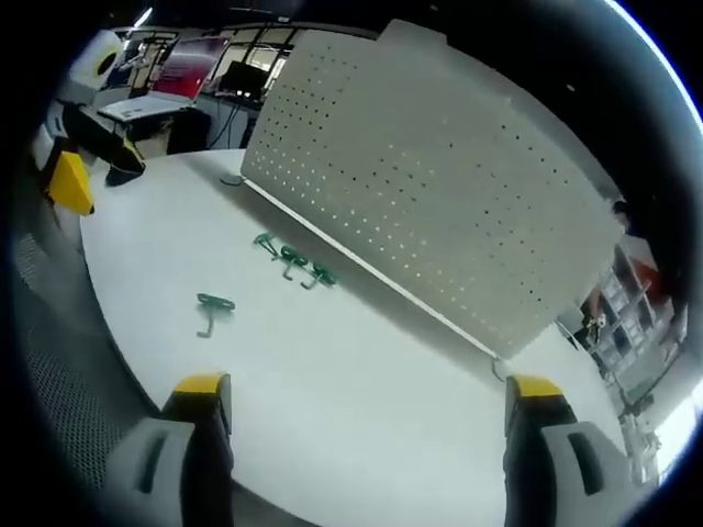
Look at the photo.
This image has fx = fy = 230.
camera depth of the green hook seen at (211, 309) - 21.0 centimeters.
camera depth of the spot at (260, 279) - 28.1 centimeters.
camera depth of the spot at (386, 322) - 33.8 centimeters.
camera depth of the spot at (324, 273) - 34.1 centimeters.
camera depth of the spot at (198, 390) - 7.1 centimeters.
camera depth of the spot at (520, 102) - 22.1 centimeters.
